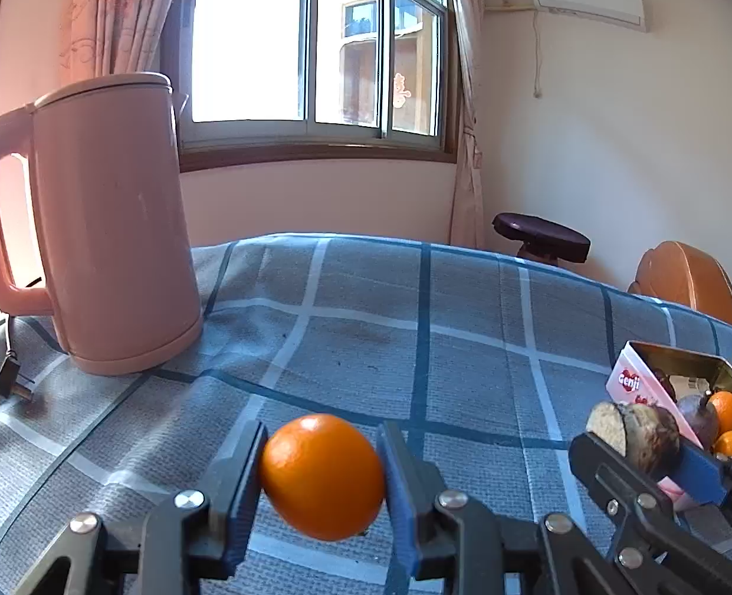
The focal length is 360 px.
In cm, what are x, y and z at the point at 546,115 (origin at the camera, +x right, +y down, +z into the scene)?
(125.1, -125.9, 201.1)

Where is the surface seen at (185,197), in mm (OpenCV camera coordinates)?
(-529, -315, 960)

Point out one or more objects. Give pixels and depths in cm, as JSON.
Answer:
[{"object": "checked cloth", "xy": [479, 362], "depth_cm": 28.7}]

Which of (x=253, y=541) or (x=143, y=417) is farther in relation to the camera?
(x=143, y=417)

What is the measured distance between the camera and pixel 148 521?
5.6 centimetres

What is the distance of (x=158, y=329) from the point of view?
0.250 meters

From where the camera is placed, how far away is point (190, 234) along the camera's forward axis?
3.332 ft

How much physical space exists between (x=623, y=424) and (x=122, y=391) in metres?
0.298

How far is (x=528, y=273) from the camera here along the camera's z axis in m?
0.351

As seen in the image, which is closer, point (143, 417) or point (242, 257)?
point (143, 417)

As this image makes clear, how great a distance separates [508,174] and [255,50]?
1.878 metres

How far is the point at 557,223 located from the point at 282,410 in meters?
2.313

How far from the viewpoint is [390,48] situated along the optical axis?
151.7cm

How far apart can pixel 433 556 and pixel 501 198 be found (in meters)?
2.650

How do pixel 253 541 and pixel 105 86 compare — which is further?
pixel 105 86

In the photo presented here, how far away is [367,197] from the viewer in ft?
5.430

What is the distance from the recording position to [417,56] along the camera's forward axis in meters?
1.811

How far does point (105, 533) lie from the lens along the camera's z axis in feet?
0.171
